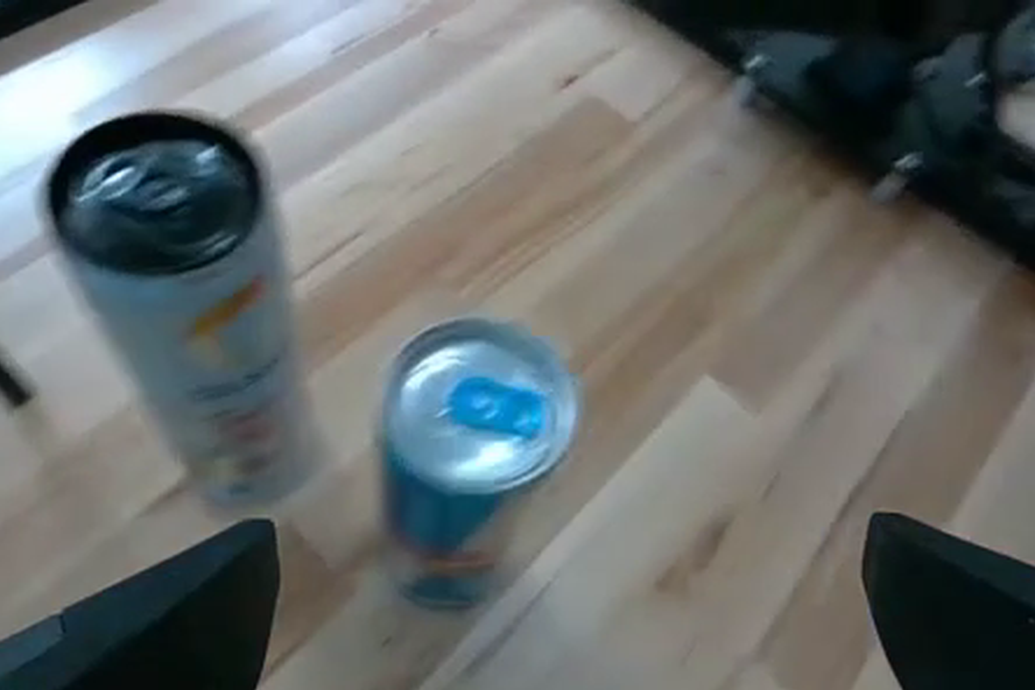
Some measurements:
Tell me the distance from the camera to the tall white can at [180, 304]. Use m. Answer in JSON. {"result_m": 0.189}
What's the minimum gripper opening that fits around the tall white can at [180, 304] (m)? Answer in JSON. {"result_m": 0.051}
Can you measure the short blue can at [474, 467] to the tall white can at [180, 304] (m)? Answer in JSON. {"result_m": 0.084}
